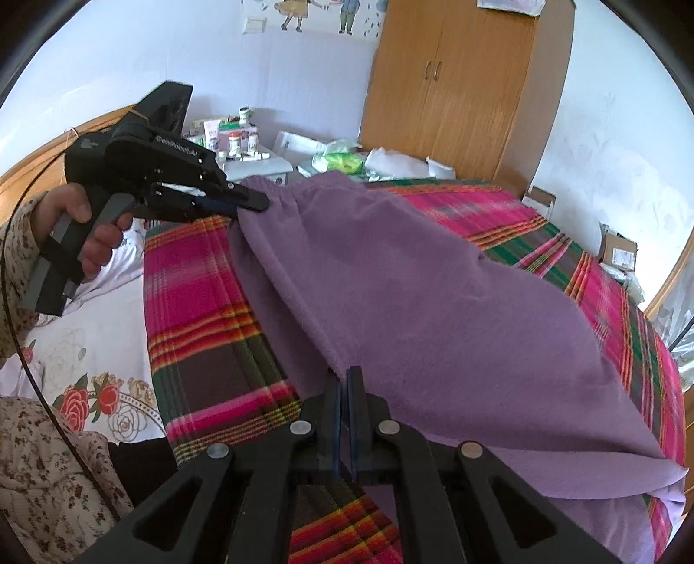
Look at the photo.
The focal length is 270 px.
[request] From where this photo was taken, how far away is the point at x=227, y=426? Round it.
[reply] 12 centimeters.
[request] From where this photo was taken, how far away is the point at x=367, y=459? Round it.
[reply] 7 centimeters.
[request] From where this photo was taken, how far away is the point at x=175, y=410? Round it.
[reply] 12 centimeters.
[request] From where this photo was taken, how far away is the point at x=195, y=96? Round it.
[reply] 72 centimeters.
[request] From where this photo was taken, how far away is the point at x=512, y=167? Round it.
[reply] 87 centimeters.
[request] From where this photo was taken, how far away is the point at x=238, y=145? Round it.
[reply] 79 centimeters.
